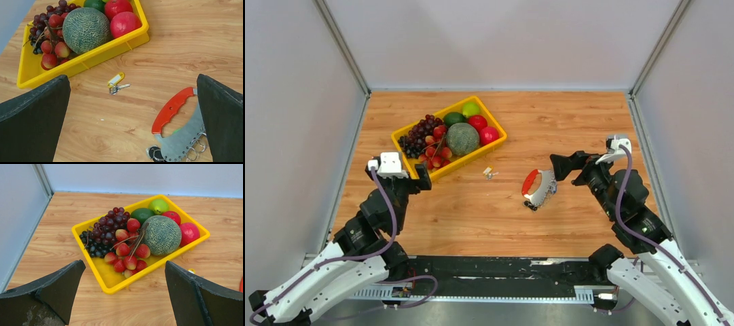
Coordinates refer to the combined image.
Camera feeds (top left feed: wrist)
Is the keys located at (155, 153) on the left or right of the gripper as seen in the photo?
Right.
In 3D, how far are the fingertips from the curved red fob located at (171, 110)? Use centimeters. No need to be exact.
30 cm.
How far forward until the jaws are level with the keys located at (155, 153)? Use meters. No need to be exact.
0.03 m.
